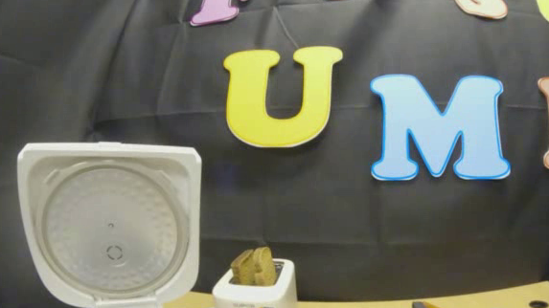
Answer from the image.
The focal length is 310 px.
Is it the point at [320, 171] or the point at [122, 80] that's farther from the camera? The point at [122, 80]
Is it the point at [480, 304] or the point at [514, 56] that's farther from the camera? The point at [514, 56]
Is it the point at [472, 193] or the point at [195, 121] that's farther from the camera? The point at [195, 121]
